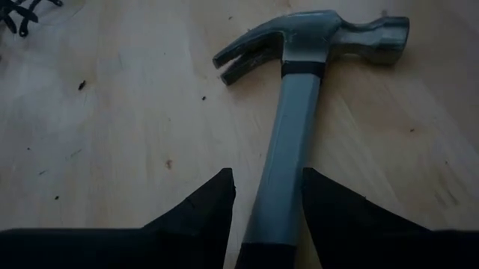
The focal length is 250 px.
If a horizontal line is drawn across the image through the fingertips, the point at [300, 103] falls above it.
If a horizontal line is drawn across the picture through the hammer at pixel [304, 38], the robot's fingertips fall below it.
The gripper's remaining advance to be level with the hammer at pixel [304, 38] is 2.2 in.
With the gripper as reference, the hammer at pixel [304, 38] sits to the right.
